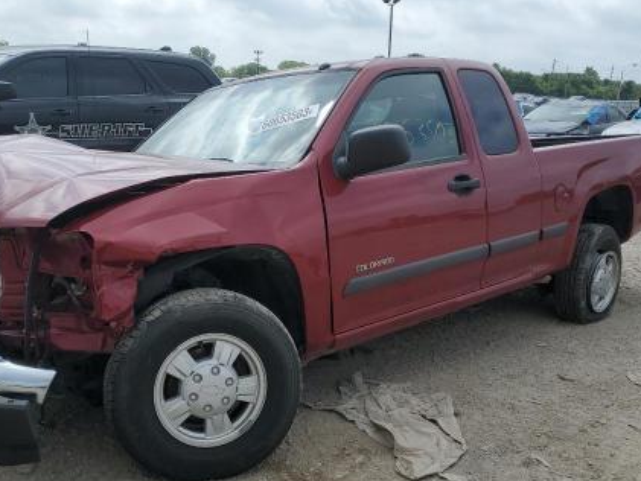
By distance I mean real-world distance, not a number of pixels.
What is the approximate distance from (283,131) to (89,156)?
94 cm

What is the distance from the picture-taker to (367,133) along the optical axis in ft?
10.5

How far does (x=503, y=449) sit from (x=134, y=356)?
5.72 ft

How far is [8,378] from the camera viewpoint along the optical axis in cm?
251

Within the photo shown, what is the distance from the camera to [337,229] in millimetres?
3317

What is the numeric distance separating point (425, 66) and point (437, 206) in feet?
2.82

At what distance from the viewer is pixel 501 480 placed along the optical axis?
10.1 ft

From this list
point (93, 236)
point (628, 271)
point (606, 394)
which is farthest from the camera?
point (628, 271)

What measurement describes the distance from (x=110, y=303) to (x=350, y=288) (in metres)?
1.18

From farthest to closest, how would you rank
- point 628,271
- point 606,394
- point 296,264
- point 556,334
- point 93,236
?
point 628,271 → point 556,334 → point 606,394 → point 296,264 → point 93,236

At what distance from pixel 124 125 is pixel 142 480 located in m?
6.15

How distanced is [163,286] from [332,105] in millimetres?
1266

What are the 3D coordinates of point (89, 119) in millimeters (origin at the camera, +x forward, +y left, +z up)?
(8203, 2603, 1360)

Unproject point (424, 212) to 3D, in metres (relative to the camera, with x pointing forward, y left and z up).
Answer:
(3.73, -0.52, 0.14)

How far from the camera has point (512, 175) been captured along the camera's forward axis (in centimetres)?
433

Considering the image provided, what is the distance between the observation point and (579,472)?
317cm

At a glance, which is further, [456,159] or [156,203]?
[456,159]

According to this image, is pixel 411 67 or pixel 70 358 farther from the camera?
pixel 411 67

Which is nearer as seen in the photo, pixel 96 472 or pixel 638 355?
pixel 96 472

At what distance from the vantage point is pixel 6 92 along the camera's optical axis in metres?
7.30

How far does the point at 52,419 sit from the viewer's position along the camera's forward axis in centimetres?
333

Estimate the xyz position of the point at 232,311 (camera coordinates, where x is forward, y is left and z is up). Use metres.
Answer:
(2.88, 0.35, -0.28)

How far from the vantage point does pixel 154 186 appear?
2.87 m
